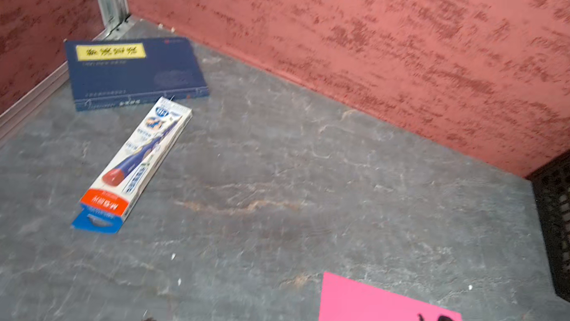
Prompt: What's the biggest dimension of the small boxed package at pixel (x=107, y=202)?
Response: 197 millimetres.

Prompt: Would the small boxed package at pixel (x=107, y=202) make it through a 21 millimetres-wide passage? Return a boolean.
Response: False

